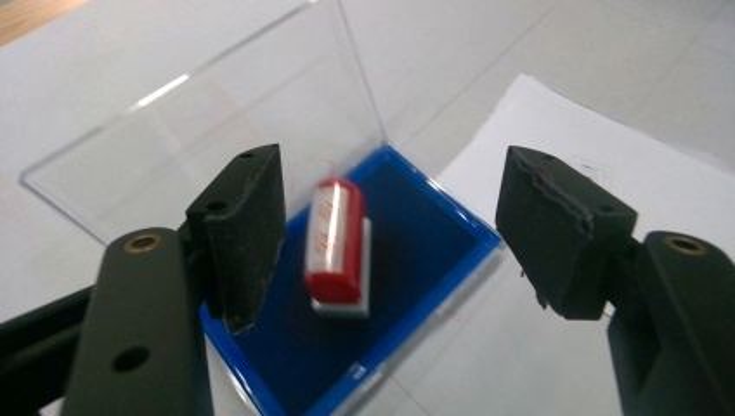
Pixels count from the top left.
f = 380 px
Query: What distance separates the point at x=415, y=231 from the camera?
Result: In this image, the depth of the point at x=415, y=231 is roughly 0.190 m.
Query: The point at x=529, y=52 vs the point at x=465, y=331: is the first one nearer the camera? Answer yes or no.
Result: no
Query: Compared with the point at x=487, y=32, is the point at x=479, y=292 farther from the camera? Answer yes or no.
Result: no
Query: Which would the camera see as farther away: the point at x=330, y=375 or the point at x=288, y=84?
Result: Comparing how far the point at x=330, y=375 and the point at x=288, y=84 are from the camera, the farther is the point at x=288, y=84.
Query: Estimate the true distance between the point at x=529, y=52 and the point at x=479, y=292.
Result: The real-world distance between the point at x=529, y=52 and the point at x=479, y=292 is approximately 0.178 m.
